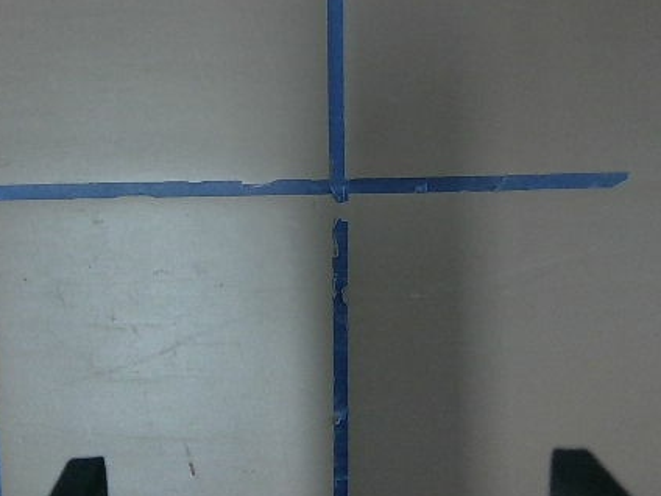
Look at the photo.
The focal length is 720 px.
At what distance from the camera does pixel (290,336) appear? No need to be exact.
About 489 mm.
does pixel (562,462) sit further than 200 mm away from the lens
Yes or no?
No.
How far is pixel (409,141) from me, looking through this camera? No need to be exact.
About 467 mm.
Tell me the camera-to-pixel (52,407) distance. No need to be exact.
About 487 mm.
